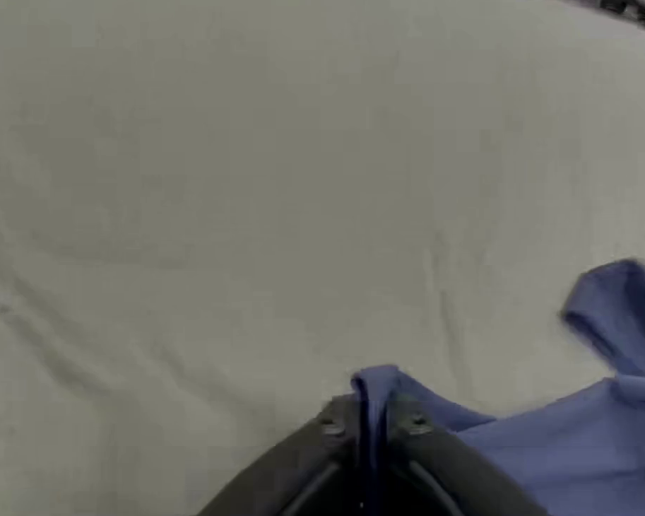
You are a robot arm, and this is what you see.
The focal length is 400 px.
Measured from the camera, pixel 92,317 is 8 inches away.
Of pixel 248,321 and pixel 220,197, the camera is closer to pixel 248,321.
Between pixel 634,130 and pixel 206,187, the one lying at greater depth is pixel 634,130.
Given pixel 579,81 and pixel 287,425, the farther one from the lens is pixel 579,81.
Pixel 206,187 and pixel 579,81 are 19 inches apart.
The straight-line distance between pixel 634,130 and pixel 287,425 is 19 inches.
